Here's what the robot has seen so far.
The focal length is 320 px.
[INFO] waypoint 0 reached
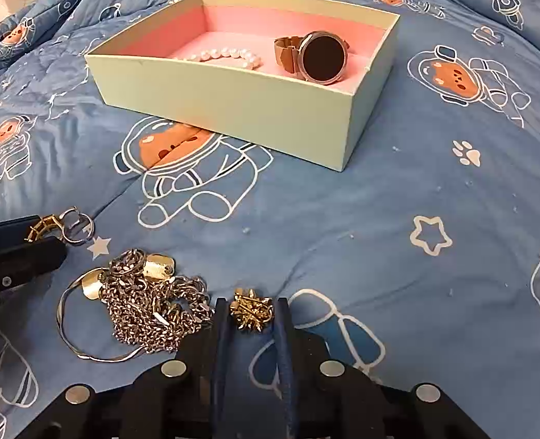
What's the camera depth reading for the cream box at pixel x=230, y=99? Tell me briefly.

Depth: 0.160 metres.

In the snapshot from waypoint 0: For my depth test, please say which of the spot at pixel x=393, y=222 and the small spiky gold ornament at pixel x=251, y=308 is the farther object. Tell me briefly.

The spot at pixel x=393, y=222 is further away.

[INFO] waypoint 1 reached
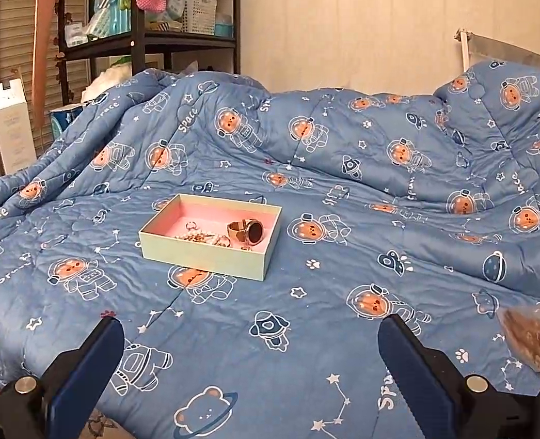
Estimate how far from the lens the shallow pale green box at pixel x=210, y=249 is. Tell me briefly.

Roughly 0.439 metres from the viewpoint.

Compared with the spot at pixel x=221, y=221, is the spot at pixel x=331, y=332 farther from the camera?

no

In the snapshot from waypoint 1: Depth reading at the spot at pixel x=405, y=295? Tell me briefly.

Close to 0.422 metres.

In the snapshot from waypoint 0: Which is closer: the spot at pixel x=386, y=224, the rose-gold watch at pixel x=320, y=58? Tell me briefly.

The spot at pixel x=386, y=224, I think.

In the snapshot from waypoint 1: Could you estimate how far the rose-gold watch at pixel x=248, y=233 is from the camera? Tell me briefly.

Close to 0.514 metres.

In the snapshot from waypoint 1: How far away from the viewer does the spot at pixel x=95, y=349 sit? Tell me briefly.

Somewhere near 0.081 metres.

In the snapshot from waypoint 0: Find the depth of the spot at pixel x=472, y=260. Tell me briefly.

0.124 metres from the camera.

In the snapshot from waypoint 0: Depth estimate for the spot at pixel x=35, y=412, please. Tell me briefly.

Its depth is about 0.086 metres.

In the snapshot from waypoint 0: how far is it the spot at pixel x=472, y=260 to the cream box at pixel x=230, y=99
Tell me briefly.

0.145 metres or so.

